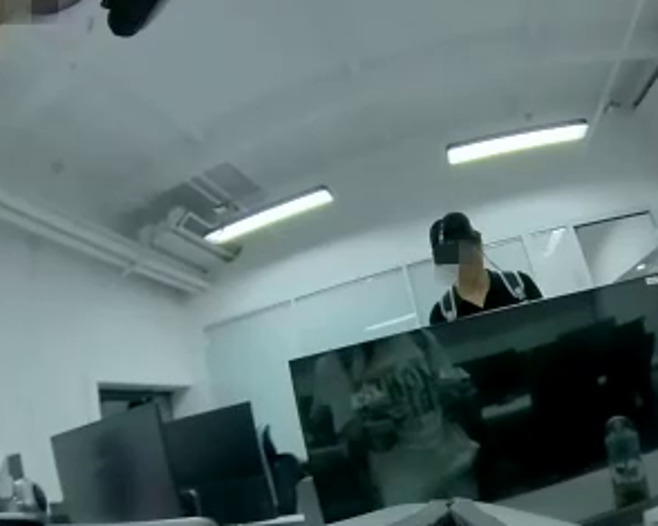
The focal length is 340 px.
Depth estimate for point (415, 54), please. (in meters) 2.478 m or so.
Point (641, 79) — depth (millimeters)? Its depth is about 2370 mm.
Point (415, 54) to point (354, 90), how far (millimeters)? I'd say 545 mm.
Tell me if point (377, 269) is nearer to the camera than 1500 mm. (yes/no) No.
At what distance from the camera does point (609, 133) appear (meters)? Depth: 2.690 m.
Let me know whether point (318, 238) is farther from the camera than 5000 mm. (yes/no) No.
